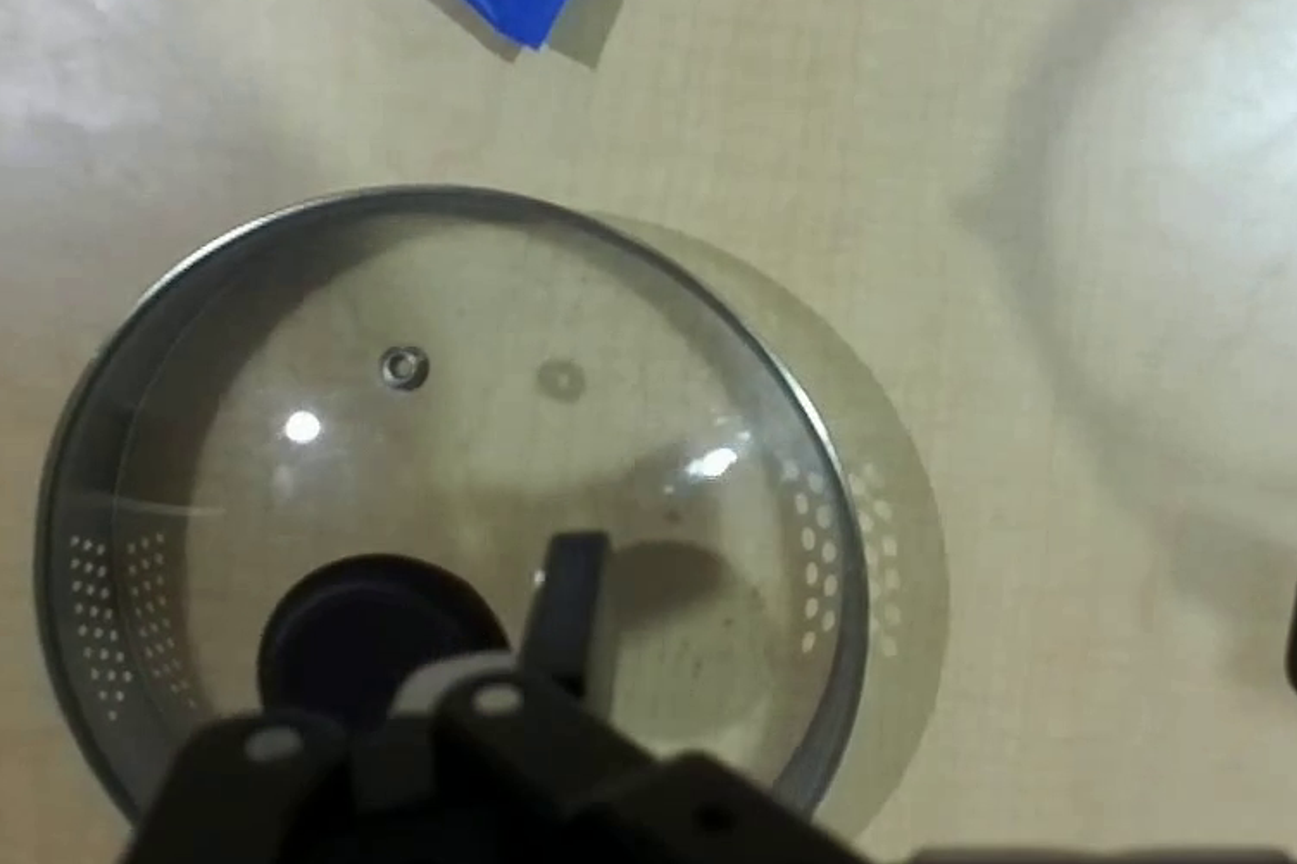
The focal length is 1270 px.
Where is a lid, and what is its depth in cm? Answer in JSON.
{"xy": [430, 381], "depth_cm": 33.1}
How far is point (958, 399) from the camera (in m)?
0.326
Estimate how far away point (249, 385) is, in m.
0.334
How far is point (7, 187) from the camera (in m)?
0.329
